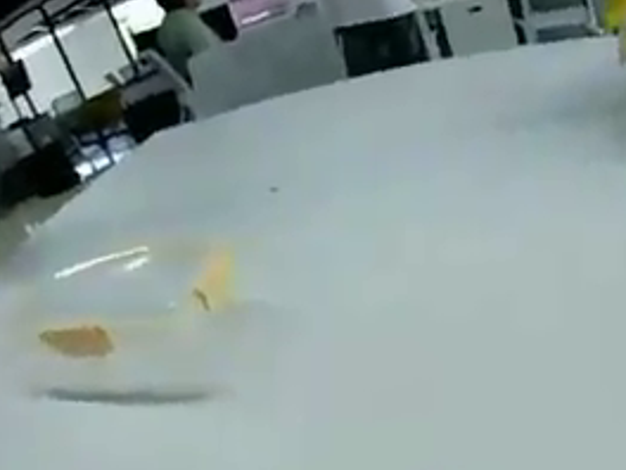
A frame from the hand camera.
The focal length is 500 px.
Q: In this picture, how far from the camera is the tabletop @ column 510, row 302?
Options: 335 mm | 235 mm
A: 335 mm
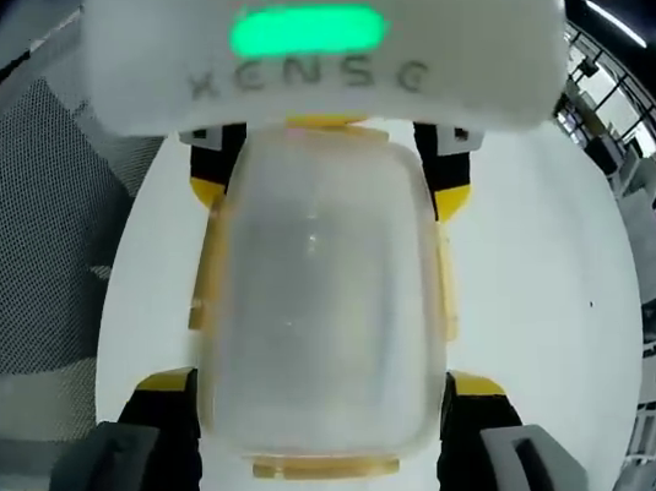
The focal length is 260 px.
Q: In this picture, how far from the camera is the point at column 529, row 295?
Options: 360 mm | 77 mm | 215 mm | 129 mm
A: 215 mm
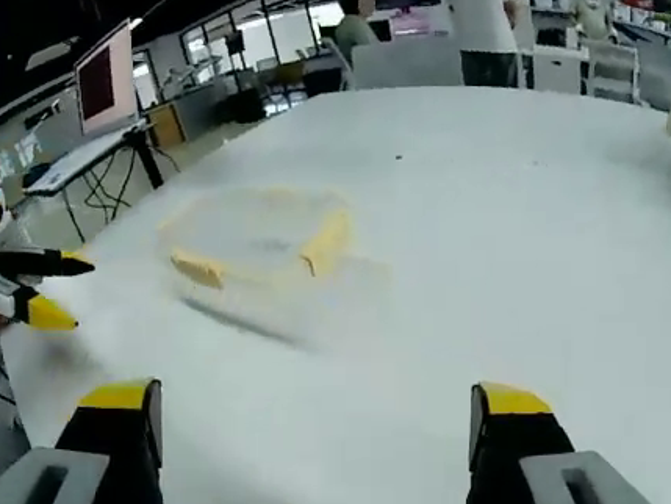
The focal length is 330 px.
Q: In this picture, how far from the camera is the yellow latch @ column 324, row 241?
Options: 382 mm | 232 mm | 141 mm | 86 mm
A: 232 mm
